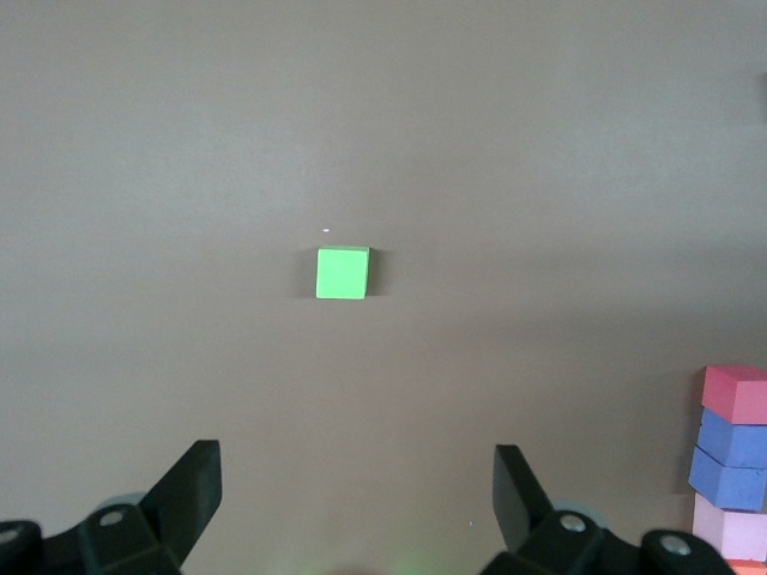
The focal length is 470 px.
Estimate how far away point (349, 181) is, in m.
0.604
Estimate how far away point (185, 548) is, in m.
0.125
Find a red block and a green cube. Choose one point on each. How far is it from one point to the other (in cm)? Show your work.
Red block: pixel (734, 388), depth ≈ 59.3 cm
Green cube: pixel (342, 264), depth ≈ 56.7 cm
Offset in the image plane ≈ 52.6 cm
Depth offset = 59.3 - 56.7 = 2.6 cm
Straight-line distance = √(offset in the image plane² + depth offset²) = √(52.6² + 2.6²) = 52.7 cm
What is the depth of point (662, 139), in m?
0.591
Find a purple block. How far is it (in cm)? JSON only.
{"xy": [731, 488], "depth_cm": 61.9}
